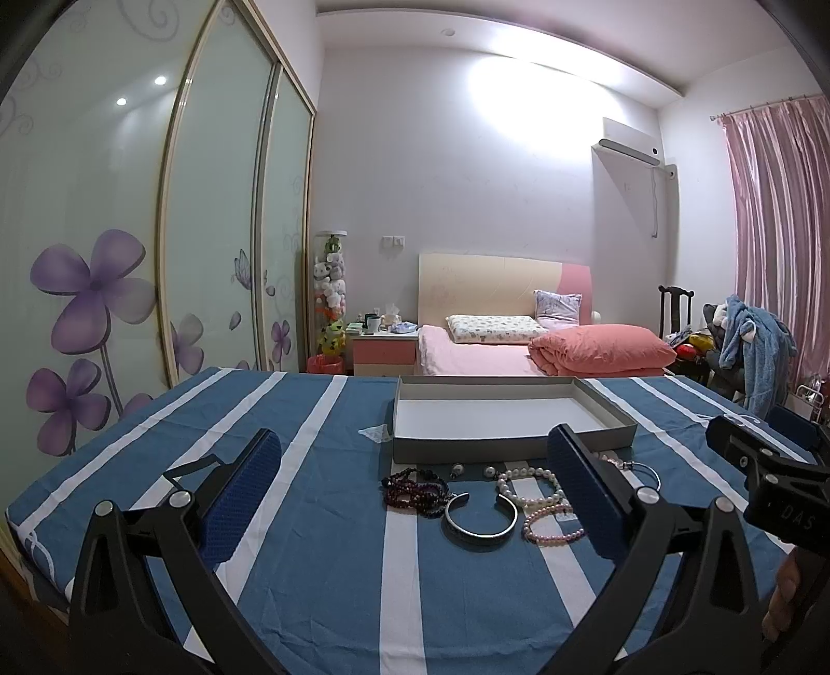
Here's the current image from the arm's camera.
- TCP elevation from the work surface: 15.1 centimetres
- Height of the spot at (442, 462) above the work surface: 0.0 centimetres
